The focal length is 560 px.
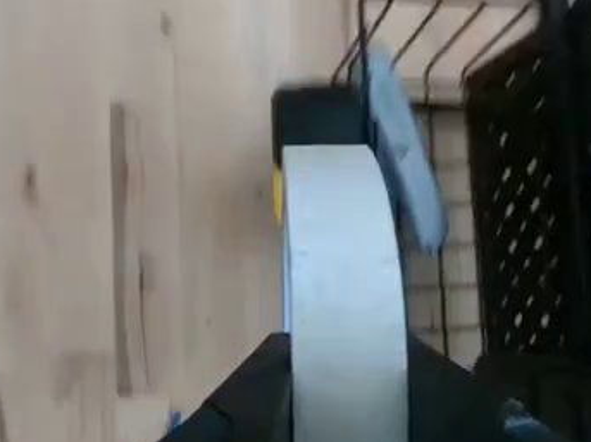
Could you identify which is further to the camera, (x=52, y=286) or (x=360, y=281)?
(x=52, y=286)

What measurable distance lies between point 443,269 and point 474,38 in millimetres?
202

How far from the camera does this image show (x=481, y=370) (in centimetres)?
29.1

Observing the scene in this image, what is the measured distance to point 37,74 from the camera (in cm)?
36.6

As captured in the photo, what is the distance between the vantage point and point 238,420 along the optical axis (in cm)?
6.6

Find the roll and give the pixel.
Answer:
(340,270)

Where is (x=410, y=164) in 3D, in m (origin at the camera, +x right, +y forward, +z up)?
(0.077, 0.377, 0.037)

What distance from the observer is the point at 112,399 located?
35.1 centimetres

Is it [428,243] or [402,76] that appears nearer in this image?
[428,243]

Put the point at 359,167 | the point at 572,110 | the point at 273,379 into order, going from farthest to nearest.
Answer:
the point at 572,110 → the point at 359,167 → the point at 273,379

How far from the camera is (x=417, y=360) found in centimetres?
9.0

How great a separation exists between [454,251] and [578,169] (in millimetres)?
114

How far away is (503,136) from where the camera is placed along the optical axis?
39.5 centimetres

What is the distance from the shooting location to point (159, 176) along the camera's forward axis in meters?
0.38

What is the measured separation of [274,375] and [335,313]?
0.02 m

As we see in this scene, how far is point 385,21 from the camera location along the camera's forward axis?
0.45 m

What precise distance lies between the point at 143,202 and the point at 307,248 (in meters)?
0.29

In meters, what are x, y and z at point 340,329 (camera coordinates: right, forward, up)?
(0.007, 0.092, -0.018)
